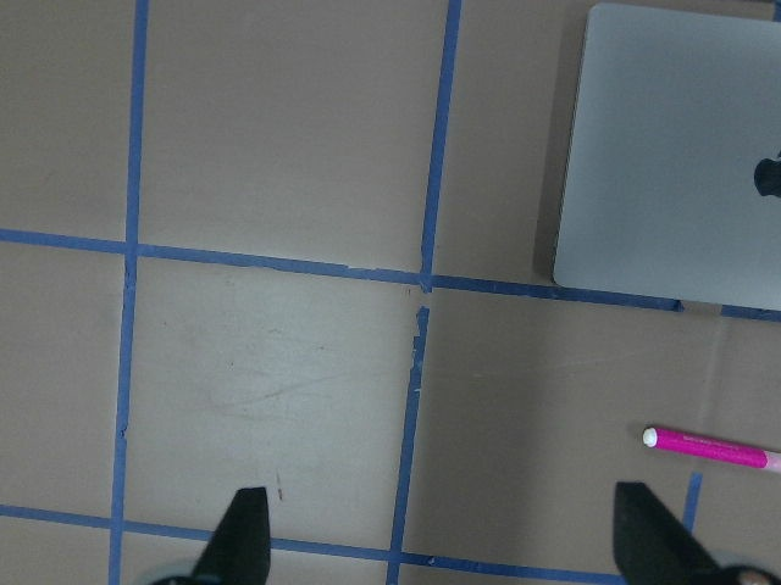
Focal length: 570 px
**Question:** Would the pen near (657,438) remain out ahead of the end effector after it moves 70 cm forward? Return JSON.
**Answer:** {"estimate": false}

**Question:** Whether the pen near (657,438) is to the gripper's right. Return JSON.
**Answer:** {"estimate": true}

